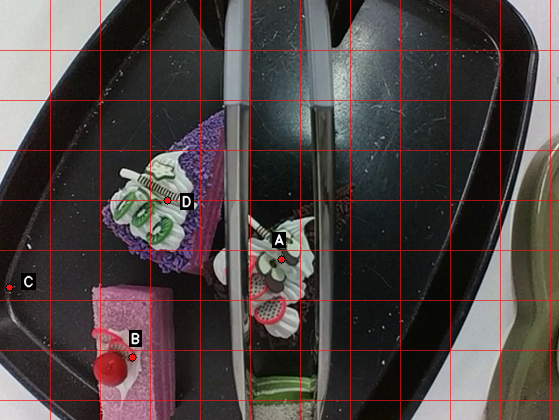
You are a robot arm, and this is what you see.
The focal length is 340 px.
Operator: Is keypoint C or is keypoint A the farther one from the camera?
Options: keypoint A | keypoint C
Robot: keypoint C
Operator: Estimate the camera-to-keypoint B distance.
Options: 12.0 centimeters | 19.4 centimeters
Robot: 12.0 centimeters
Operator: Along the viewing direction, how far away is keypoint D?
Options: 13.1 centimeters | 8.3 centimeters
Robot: 13.1 centimeters
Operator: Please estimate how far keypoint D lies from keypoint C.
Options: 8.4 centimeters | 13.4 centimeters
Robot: 13.4 centimeters
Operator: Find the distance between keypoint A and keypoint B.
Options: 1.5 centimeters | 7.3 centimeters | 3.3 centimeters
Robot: 7.3 centimeters
